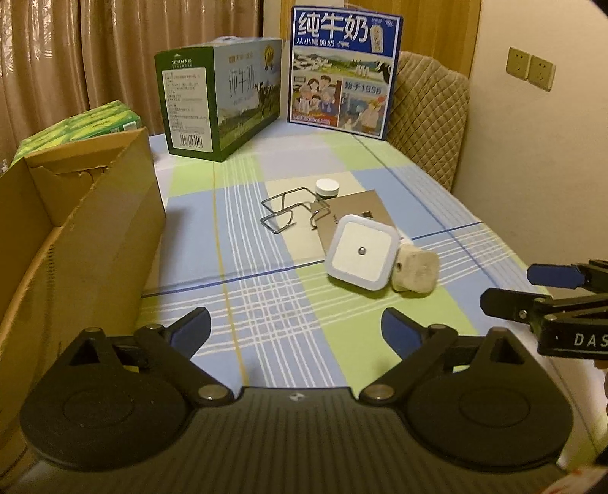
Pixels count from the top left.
Input: Estimate the distance between the camera and the square white night light located at 360,250. Use a full sentence.
Output: The camera's distance to the square white night light located at 360,250 comes out to 26.8 centimeters.
Input: Quick check: how far is the cardboard box located at 95,243 from the checked tabletop located at 266,315? Use a full sentence.
Output: The real-world distance between the cardboard box located at 95,243 and the checked tabletop located at 266,315 is approximately 16.0 centimeters.
Input: Looking at this photo, what's the depth of the cardboard box located at 95,243? Use a full sentence.
Output: In this image, the depth of the cardboard box located at 95,243 is roughly 16.9 centimeters.
Input: How far does the camera sit from the checked tabletop located at 266,315? Use a full sentence.
Output: The range from the camera to the checked tabletop located at 266,315 is 25.3 centimeters.
Input: how much farther is point 97,78 compared to point 267,79
Use a full sentence.
Output: With point 267,79 set to zero depth, point 97,78 sits at 36.7 centimeters.
Input: Quick one: depth of point 205,140? Use a full sentence.
Output: The range from the camera to point 205,140 is 44.1 centimeters.
Input: What's the camera depth reading for point 295,194? Use a full sentence.
Output: The camera is separated from point 295,194 by 40.0 centimeters.
Input: Please estimate how far point 295,194 lies from the square white night light located at 360,250. Use a full sentence.
Output: The 3D distance between point 295,194 and the square white night light located at 360,250 comes to 16.5 centimeters.
